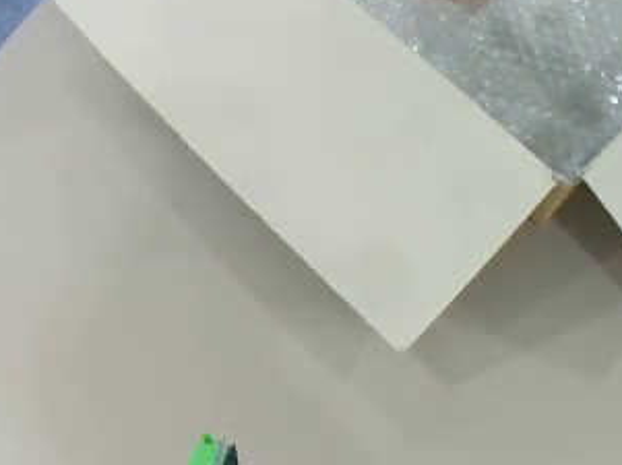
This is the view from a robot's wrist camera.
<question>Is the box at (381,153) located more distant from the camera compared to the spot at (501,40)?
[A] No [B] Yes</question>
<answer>[A]</answer>
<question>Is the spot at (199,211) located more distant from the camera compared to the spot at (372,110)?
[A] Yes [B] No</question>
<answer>[A]</answer>
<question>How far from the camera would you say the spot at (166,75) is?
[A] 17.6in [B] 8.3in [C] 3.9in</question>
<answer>[A]</answer>
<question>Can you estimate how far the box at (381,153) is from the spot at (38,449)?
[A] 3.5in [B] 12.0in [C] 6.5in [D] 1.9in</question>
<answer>[B]</answer>
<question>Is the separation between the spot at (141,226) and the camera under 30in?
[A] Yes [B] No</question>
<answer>[A]</answer>
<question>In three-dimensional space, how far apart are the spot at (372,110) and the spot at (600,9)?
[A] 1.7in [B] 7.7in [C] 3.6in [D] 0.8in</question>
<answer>[B]</answer>
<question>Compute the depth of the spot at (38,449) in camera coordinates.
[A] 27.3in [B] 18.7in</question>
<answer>[B]</answer>
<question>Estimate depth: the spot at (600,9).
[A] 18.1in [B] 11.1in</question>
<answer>[A]</answer>
